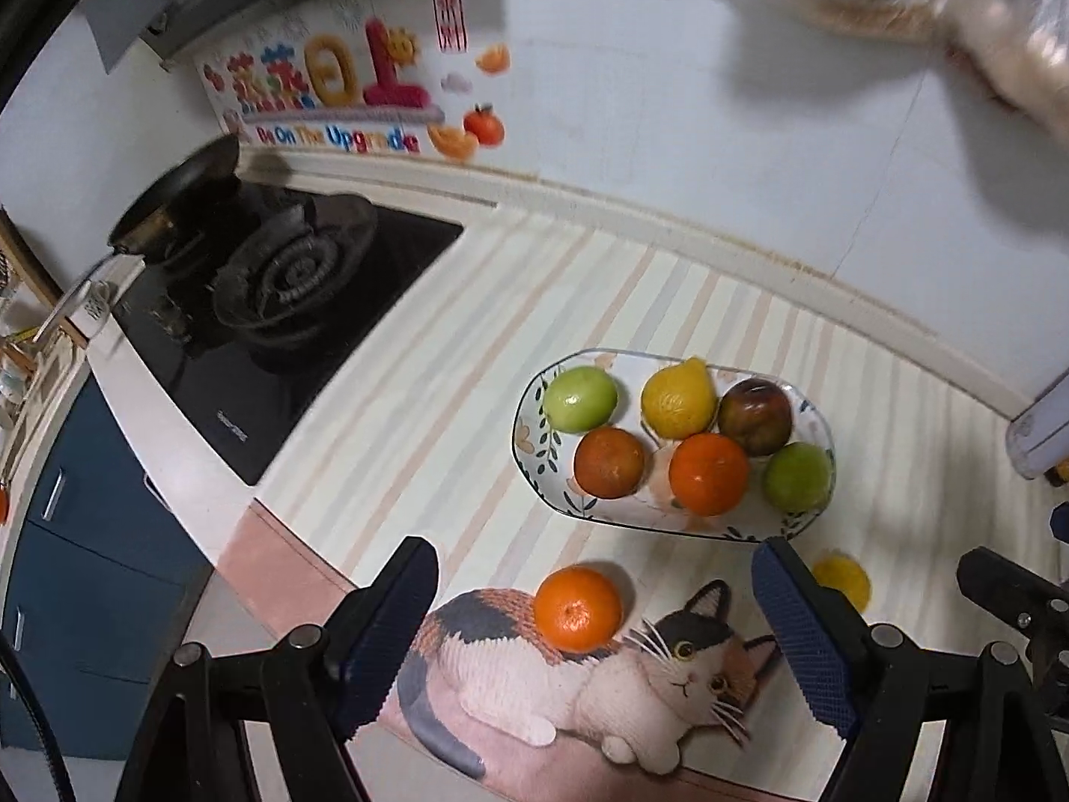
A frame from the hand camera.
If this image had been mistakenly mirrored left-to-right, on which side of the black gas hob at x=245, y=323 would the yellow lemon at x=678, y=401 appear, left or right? left
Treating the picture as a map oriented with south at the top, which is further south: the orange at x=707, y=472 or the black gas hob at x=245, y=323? the black gas hob
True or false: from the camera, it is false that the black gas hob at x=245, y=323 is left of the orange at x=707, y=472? false
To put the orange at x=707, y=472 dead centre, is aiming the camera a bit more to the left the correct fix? no
